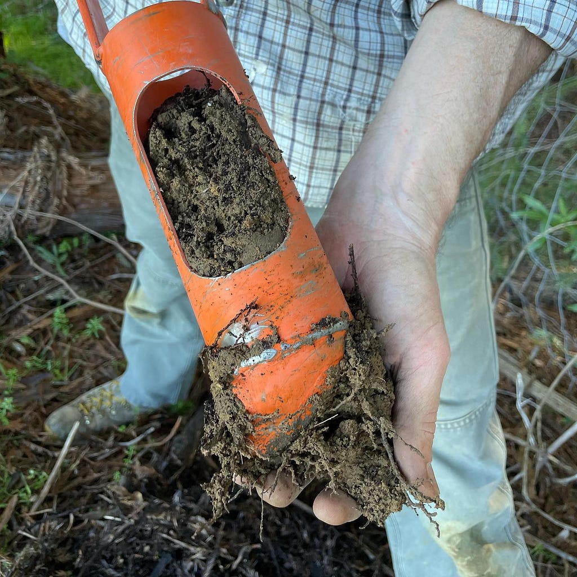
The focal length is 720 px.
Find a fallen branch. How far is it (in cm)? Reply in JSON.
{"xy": [59, 279], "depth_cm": 128.8}
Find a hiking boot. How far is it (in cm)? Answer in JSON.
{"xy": [94, 412], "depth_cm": 121.5}
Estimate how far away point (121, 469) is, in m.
1.13
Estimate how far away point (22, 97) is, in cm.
135.0
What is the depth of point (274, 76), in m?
0.86
